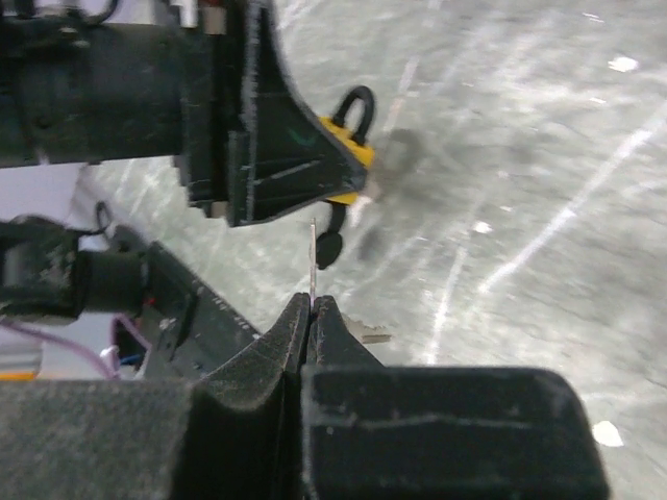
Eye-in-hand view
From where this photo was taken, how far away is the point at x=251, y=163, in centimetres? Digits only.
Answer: 19.8
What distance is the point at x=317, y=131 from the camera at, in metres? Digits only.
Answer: 0.216
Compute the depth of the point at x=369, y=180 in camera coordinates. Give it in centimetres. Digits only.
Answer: 28.9
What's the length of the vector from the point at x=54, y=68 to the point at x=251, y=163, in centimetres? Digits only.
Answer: 8.0
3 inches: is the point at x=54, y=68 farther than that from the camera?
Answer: Yes.
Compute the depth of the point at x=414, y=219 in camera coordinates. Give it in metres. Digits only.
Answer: 0.263
